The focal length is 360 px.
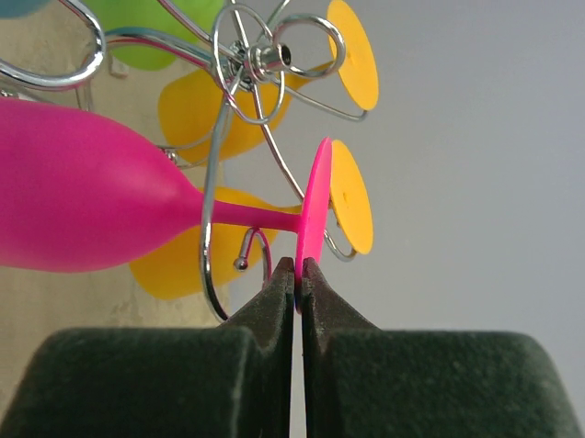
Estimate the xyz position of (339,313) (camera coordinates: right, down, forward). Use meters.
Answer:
(0.011, 0.023, 0.087)

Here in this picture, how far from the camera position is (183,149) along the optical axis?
25.6 centimetres

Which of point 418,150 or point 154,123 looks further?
point 154,123

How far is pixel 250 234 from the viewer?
0.155m

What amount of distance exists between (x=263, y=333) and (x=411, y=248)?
1.462 feet

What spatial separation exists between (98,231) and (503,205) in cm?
43.9

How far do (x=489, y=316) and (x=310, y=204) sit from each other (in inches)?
16.32

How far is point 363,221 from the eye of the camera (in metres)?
0.245

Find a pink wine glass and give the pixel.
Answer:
[81,214]

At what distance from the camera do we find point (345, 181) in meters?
0.235

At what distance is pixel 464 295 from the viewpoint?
456 millimetres

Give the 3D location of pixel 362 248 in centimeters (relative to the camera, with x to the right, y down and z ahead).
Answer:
(4.4, 1.9, 22.7)

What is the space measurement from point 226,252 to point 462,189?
1.101ft

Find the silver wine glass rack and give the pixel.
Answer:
(251, 58)

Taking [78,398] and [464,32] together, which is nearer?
[78,398]

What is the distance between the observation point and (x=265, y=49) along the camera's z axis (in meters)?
0.170

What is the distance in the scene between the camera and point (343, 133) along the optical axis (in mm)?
528

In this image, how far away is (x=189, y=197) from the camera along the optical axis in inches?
6.51

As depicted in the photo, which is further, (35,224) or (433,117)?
(433,117)
